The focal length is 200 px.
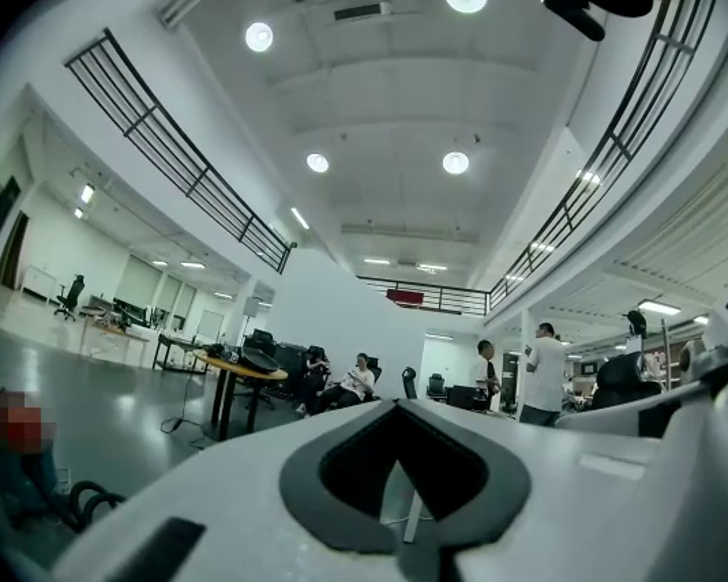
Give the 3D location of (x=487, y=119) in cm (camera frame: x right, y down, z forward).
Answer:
(245.9, -370.0, 316.5)

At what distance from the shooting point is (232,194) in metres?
3.77

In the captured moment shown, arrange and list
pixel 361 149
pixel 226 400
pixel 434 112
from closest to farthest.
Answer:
pixel 226 400, pixel 434 112, pixel 361 149

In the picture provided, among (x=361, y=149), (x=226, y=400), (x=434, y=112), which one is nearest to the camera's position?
(x=226, y=400)

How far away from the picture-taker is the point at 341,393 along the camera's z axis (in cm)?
280.6

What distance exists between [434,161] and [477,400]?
538.5cm

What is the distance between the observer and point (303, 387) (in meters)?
3.09

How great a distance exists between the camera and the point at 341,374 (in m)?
4.00

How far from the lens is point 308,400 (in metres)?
2.89

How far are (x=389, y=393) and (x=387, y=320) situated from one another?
4.982 feet

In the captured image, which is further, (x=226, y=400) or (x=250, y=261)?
(x=250, y=261)

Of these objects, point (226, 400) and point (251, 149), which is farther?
point (251, 149)

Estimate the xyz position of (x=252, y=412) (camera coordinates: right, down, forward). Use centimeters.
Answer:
(-122.5, 127.6, 190.5)

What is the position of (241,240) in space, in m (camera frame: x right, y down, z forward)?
(-2.739, -1.136, 4.309)

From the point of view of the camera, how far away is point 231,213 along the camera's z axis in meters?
3.88

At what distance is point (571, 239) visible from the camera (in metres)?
1.66

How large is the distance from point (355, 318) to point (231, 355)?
2951 mm

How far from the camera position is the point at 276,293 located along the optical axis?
17.197ft

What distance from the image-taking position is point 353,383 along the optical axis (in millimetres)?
2969

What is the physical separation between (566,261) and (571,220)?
677mm

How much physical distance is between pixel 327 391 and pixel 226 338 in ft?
9.63

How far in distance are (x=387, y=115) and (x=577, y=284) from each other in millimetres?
4909
